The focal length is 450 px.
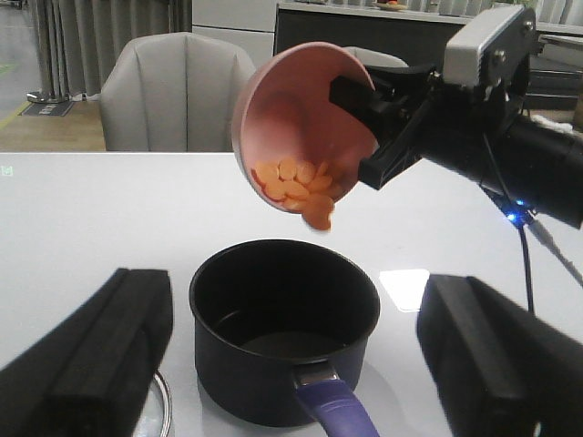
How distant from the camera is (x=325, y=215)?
1.141 feet

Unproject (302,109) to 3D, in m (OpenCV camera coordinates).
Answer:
(0.009, -0.076, 0.385)

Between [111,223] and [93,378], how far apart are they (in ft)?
2.017

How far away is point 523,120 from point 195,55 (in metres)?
1.146

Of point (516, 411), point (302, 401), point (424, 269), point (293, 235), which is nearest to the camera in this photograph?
point (516, 411)

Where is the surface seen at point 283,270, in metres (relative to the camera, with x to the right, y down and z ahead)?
(-0.009, 0.079, 0.482)

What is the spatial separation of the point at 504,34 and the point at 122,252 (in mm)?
494

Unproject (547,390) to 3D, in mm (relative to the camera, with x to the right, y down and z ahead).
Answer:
(42, 31, 74)

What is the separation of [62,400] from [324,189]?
31.0cm

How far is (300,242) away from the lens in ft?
1.523

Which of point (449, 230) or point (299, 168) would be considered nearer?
point (299, 168)

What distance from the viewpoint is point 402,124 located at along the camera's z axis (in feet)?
1.056

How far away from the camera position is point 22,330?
1.465ft

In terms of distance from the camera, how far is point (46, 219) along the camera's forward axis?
2.078ft

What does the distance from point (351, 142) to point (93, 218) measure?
43.6 centimetres

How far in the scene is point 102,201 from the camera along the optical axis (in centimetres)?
69.3

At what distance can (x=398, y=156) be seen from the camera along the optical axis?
31.2cm

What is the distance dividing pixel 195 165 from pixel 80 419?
80.6cm

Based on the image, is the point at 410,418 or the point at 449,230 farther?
the point at 449,230

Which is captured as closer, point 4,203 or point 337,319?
point 337,319

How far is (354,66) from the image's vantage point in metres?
0.352

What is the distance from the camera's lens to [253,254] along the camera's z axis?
1.546ft

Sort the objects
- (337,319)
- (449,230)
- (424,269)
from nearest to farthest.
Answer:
(337,319) < (424,269) < (449,230)
